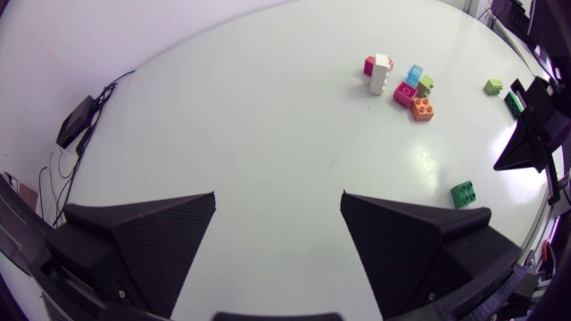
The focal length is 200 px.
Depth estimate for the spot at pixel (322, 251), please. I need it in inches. It's about 8.2 in away.
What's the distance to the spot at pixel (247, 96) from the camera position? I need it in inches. It's roughly 13.9 in from the lens.
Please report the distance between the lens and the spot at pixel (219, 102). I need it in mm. Looks like 361 mm.
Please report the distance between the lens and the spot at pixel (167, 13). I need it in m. It's about 0.457 m away.
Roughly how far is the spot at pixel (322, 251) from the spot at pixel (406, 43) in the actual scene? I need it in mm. My estimate is 466 mm.
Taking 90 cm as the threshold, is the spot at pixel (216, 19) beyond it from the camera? no
